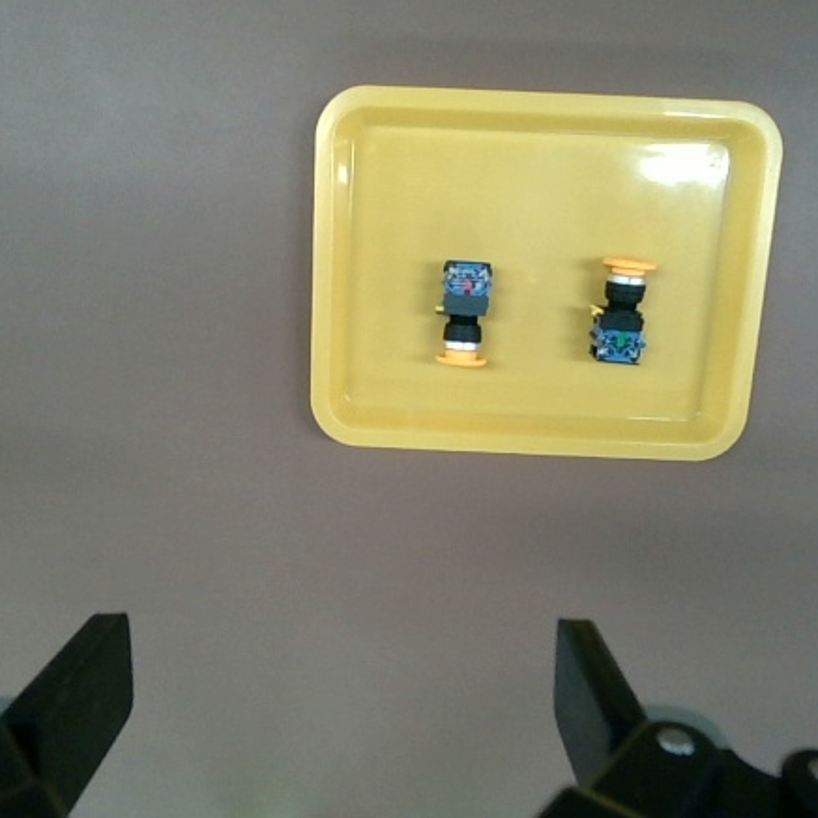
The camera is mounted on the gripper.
Where along the depth axis is the yellow tray at 543,105, counting from the camera? Use a full sentence.
Answer:
The distance from the camera to the yellow tray at 543,105 comes out to 518 mm.
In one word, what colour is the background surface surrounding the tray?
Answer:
Grey
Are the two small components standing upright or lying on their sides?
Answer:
Lying on their sides
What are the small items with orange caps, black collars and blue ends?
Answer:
They appear to be electrical push-button switches.
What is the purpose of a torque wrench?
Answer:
A torque wrench is used to tighten a fastener to a specified torque.
